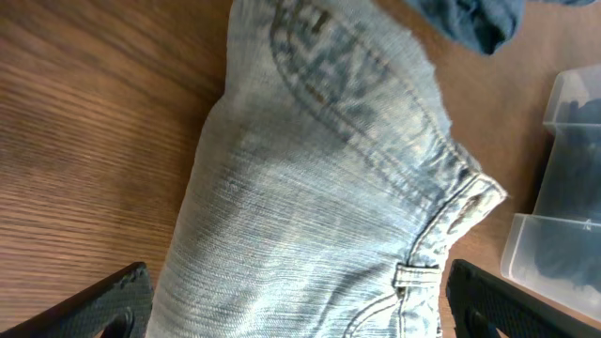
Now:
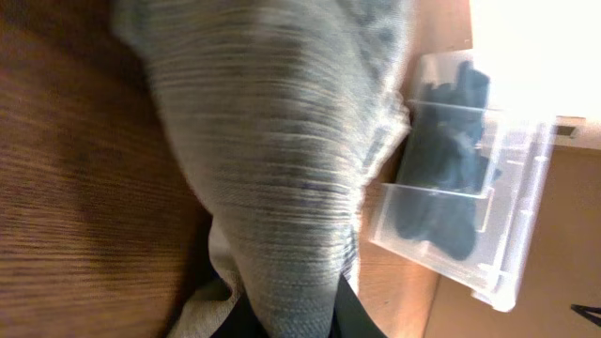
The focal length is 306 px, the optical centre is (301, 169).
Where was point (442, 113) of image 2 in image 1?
[592, 134]
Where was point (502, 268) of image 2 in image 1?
out of view
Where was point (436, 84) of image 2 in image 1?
[582, 102]
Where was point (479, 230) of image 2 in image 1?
out of view
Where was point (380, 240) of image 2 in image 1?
[517, 277]
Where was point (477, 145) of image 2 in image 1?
out of view
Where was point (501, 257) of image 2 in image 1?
out of view
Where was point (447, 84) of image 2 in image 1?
[598, 100]
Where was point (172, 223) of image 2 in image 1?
hidden
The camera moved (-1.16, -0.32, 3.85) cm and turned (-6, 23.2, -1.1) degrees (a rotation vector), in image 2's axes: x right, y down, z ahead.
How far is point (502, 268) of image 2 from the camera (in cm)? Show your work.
Match in image 1: out of view, so can't triangulate
Estimated depth ≈ 25.8 cm
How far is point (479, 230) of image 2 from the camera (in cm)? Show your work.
Match in image 1: out of view, so can't triangulate
Estimated depth ≈ 28.4 cm
